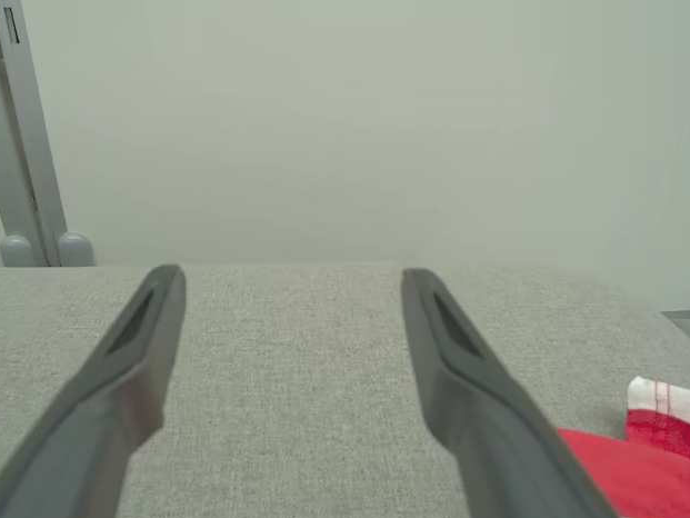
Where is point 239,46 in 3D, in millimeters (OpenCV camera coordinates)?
(-112, -227, 566)

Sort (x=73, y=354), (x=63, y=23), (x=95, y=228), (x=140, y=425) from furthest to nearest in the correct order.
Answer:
1. (x=95, y=228)
2. (x=63, y=23)
3. (x=73, y=354)
4. (x=140, y=425)

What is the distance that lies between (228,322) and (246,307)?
2.1cm

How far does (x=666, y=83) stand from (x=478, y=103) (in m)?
0.225

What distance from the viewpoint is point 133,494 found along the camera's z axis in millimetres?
218

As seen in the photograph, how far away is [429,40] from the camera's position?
1.969ft

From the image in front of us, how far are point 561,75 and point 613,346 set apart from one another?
1.331ft

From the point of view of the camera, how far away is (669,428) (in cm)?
26.8

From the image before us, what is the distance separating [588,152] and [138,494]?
2.167ft

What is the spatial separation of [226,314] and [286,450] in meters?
0.109

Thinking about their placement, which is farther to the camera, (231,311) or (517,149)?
(517,149)

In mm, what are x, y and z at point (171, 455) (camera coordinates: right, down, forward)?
(-76, 87, 236)

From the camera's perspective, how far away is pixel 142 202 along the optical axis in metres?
0.641

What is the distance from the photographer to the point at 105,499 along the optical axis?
2.65 inches

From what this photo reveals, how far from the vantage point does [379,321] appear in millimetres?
343

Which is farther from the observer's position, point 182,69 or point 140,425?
point 182,69

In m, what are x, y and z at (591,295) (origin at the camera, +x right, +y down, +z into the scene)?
(0.171, 0.025, 0.407)

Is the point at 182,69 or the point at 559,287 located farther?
the point at 182,69

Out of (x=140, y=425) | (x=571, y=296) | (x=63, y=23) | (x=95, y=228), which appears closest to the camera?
(x=140, y=425)

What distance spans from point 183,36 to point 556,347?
0.458m

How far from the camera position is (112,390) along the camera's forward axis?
7.3 cm

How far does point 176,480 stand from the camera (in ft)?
0.742

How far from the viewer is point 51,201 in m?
0.619
